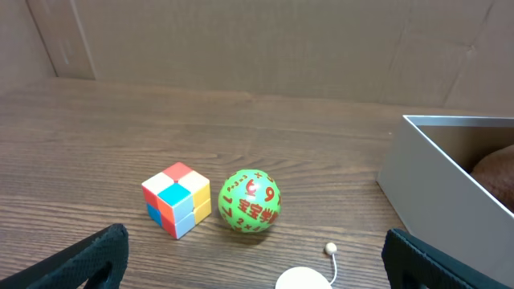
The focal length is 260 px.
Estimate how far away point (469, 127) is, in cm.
33.1
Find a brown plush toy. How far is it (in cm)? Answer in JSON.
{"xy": [493, 169], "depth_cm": 29.7}
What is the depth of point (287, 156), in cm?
40.1
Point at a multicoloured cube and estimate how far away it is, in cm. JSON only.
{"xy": [177, 189], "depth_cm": 26.0}
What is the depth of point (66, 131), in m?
0.429
